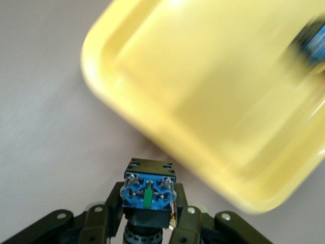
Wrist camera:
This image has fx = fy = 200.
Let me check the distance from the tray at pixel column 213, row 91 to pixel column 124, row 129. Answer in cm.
10.4 cm
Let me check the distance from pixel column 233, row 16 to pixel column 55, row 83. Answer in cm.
18.9 cm
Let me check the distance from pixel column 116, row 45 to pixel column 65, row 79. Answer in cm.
5.9 cm
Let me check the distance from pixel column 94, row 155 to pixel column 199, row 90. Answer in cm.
13.1 cm
